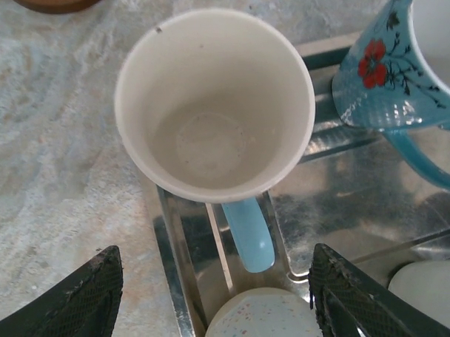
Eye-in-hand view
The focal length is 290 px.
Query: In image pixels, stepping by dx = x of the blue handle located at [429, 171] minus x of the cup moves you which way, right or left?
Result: Right
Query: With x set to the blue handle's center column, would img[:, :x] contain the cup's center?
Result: Yes
